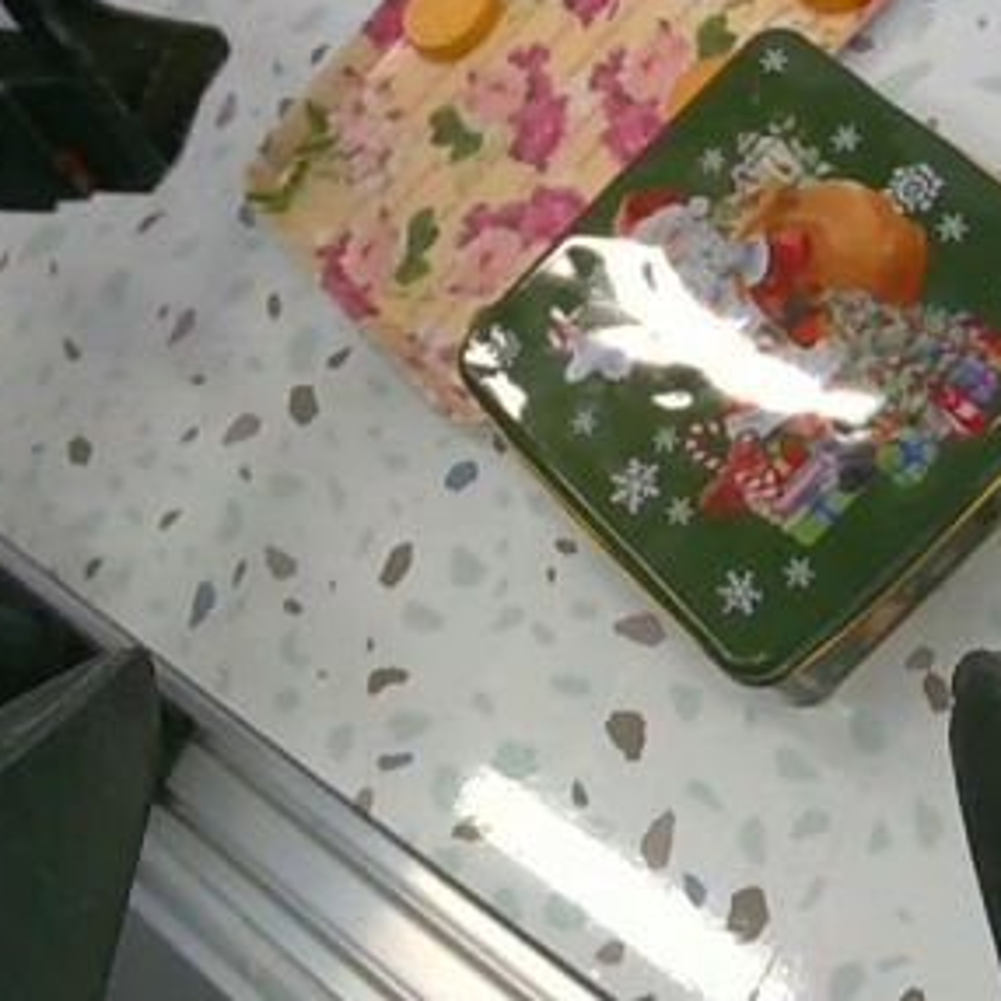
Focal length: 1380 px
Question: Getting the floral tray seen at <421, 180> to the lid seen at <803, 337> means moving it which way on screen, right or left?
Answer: right

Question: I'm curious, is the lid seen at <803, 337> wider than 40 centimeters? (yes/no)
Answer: no

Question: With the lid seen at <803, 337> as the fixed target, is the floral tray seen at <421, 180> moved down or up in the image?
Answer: down

